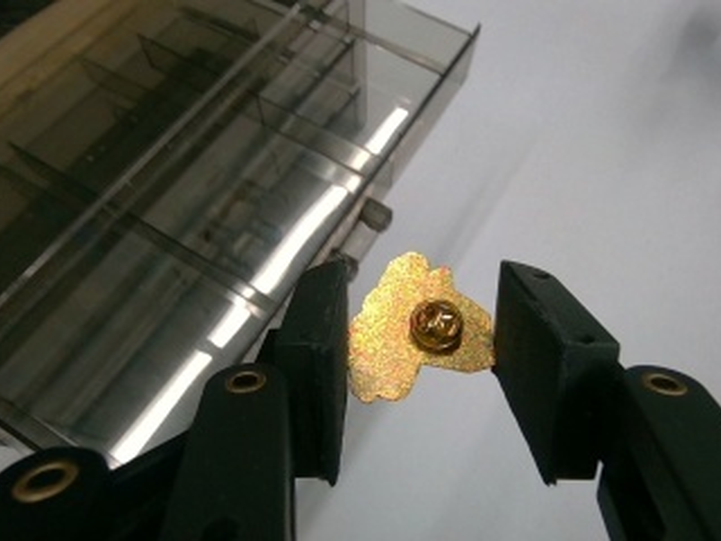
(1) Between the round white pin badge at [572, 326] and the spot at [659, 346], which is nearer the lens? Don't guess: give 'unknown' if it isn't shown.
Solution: unknown
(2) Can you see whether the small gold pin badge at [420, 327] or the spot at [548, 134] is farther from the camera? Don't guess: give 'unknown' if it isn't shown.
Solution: the spot at [548, 134]
